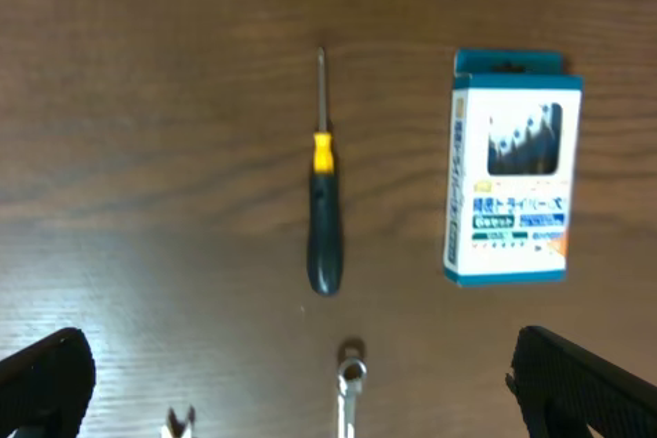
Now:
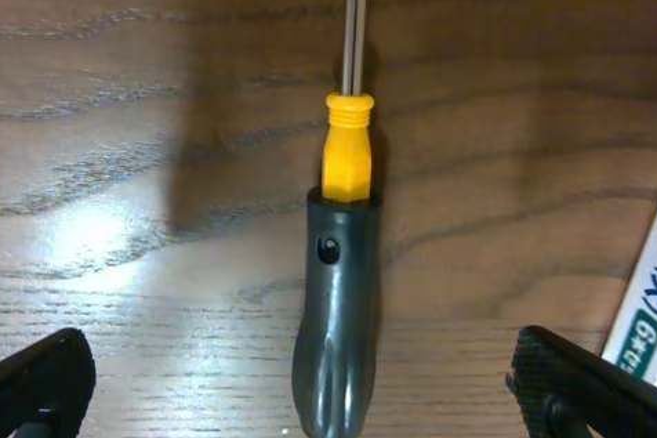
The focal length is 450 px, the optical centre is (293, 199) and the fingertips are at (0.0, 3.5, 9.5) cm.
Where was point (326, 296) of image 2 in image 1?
[319, 214]
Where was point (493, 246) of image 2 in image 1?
[386, 199]
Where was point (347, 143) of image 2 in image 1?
[323, 152]
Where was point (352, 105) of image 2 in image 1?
[324, 137]
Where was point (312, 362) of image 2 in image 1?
[315, 250]
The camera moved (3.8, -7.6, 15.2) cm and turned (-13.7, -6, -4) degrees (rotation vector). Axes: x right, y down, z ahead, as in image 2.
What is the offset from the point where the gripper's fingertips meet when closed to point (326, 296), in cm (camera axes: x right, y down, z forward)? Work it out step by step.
Match in image 1: (319, 214)
Lens distortion: small
With the camera's turn undone = (319, 214) rotated by (13.7, 6, 4) degrees = (371, 108)
Disparity in y = 108 − 296 = -188 px
Pixels from centre = 108 − 199 = -91 px
Depth = (focal length × move down − pixels from centre × move ahead) / disparity = (450 × (-7.6) − (-91) × 15.2) / (-188) = (-3420 − (-1383.2)) / (-188) = -2036.8 / (-188) = 10.8 cm
Right of the camera = (x − centre x) × depth / focal length = (326 − 293) × 10.8 / 450 = 0.8 cm
Down from the camera = (y − centre y) × depth / focal length = (296 − 199) × 10.8 / 450 = 2.3 cm
From the fingertips = (right, down, depth) − fingertips = (0.8, 2.3, 10.8) − (0.0, 3.5, 9.5) = (0.8, -1.2, 1.3) cm
Would the fingertips close on that exact spot? no
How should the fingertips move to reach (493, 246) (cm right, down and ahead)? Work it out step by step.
Match in image 1: (386, 199)
Lens distortion: small
With the camera's turn undone = (386, 199) rotated by (13.7, 6, 4) degrees = (444, 96)
Disparity in y = 96 − 246 = -150 px
Pixels from centre = 96 − 199 = -103 px
Depth = (focal length × move down − pixels from centre × move ahead) / disparity = (450 × (-7.6) − (-103) × 15.2) / (-150) = (-3420 − (-1565.6)) / (-150) = -1854.4 / (-150) = 12.4 cm
Right of the camera = (x − centre x) × depth / focal length = (493 − 293) × 12.4 / 450 = 5.5 cm
Down from the camera = (y − centre y) × depth / focal length = (246 − 199) × 12.4 / 450 = 1.3 cm
From the fingertips = (right, down, depth) − fingertips = (5.5, 1.3, 12.4) − (0.0, 3.5, 9.5) = (5.5, -2.2, 2.9) cm
Would the fingertips close on that exact spot? no
